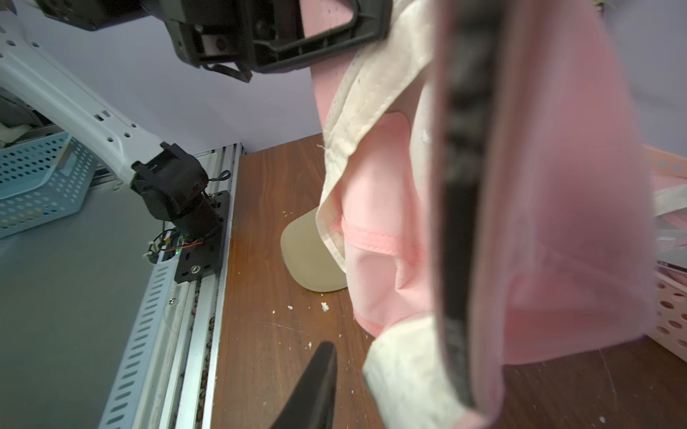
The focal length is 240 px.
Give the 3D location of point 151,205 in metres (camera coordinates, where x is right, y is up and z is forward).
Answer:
(-0.303, 0.014, 0.356)

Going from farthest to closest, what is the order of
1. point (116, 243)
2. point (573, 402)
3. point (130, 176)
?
point (116, 243)
point (130, 176)
point (573, 402)

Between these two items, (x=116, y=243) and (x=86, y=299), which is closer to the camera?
(x=86, y=299)

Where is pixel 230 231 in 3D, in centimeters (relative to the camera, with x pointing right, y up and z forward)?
(-24.0, -2.9, 46.2)

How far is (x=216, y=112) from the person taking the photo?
60.1cm

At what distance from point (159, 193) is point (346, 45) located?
36.0 cm

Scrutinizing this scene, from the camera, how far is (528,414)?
234mm

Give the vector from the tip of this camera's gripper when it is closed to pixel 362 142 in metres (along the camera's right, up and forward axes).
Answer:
(0.004, 0.092, 0.050)

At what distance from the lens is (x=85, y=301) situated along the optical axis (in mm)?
403

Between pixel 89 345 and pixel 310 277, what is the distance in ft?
1.087

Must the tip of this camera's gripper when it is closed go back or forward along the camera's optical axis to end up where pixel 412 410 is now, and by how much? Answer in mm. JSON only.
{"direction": "back", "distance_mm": 37}

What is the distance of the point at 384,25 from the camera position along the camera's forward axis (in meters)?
0.104

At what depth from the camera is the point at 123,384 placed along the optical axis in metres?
0.309

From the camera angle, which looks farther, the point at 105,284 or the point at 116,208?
the point at 116,208

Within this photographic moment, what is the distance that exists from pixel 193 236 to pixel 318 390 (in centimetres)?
45.5

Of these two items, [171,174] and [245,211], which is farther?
[245,211]

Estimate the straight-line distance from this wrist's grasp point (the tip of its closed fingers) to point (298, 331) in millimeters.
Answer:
254

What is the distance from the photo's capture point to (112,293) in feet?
1.327

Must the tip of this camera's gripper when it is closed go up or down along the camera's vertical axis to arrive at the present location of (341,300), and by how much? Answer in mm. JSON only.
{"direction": "down", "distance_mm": 60}

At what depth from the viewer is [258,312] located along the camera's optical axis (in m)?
0.345

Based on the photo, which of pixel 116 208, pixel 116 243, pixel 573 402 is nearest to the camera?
pixel 573 402

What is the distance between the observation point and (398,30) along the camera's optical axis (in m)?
0.105

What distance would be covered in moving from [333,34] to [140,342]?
451 mm

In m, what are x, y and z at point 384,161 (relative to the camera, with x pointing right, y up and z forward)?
(0.018, 0.031, 0.147)

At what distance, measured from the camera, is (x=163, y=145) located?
0.355 meters

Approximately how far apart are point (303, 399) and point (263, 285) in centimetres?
33.8

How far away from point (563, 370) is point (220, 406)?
38.0 centimetres
